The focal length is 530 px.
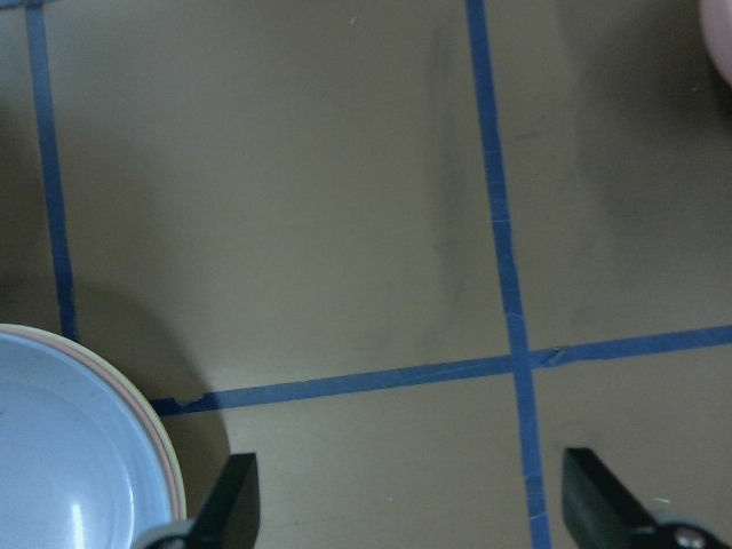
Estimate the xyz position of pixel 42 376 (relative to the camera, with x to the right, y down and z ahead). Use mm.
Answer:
(-174, 56, 278)

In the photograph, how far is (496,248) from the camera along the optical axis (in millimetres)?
286

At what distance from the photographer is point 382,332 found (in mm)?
289

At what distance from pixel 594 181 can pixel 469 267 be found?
0.265 ft

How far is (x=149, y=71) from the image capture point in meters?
0.29

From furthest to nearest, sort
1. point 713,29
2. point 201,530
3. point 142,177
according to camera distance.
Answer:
point 142,177 > point 713,29 > point 201,530

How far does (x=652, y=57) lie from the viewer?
0.921ft

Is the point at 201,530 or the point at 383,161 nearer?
the point at 201,530

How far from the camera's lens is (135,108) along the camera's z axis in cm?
29.4

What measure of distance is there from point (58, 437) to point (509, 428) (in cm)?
24.6

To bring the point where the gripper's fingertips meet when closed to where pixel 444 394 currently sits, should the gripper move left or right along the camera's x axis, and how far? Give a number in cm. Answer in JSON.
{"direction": "right", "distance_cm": 2.8}

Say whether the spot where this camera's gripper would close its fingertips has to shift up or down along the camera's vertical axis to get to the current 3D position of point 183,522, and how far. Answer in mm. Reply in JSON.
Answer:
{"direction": "down", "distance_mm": 67}

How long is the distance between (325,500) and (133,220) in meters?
0.19

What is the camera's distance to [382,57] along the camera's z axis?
288mm

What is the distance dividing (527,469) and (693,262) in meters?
0.14

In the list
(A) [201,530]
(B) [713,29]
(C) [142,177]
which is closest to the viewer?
(A) [201,530]

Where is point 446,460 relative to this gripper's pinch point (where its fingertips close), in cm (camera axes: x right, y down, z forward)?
(2.9, 4.3, 12.7)

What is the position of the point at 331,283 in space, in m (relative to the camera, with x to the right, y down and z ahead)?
(-0.023, 0.007, 0.290)

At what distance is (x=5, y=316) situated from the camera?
11.75 inches

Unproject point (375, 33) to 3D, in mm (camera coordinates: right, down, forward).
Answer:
(2, -129, 288)

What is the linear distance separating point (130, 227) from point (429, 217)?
0.17 meters

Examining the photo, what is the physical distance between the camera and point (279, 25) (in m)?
0.29

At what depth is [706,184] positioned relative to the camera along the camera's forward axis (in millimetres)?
280

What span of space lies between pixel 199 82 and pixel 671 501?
34.2 cm

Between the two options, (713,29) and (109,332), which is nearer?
(713,29)

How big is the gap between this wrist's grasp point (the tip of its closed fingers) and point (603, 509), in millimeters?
57

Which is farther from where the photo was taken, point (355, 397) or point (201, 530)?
point (355, 397)
